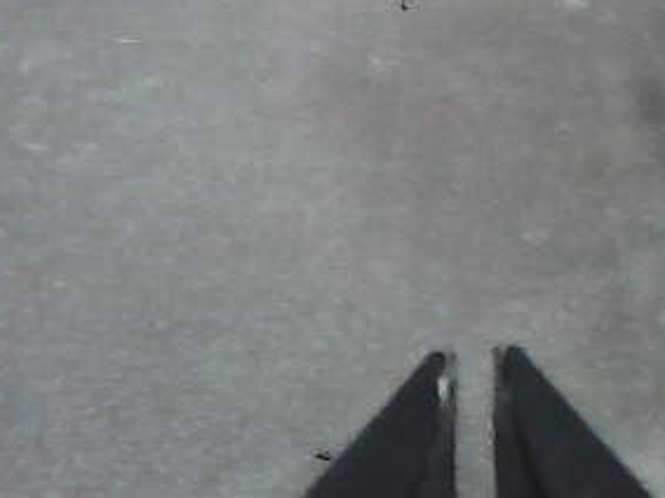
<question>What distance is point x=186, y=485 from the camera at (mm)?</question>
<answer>approximately 267 mm</answer>
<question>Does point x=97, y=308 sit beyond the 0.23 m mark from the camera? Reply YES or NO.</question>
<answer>YES</answer>
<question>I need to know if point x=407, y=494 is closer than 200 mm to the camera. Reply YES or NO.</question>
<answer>YES</answer>
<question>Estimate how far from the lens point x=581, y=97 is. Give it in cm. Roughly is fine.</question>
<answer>approximately 40 cm</answer>
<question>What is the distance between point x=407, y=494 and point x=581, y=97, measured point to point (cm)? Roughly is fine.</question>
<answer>approximately 33 cm</answer>
